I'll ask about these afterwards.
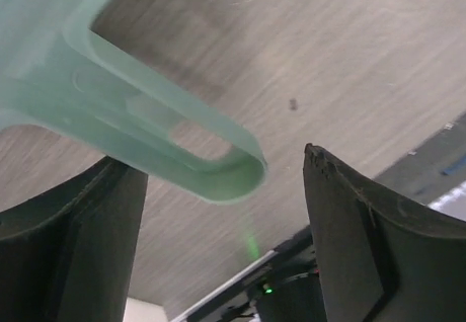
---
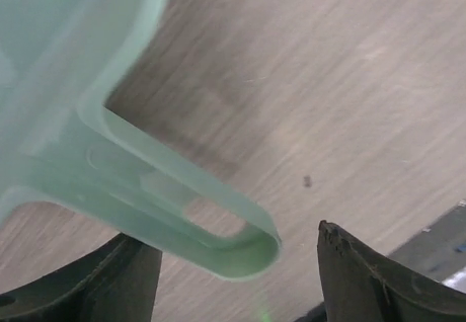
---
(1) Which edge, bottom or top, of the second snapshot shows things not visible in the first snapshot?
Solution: top
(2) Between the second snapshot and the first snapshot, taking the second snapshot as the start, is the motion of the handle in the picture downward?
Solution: no
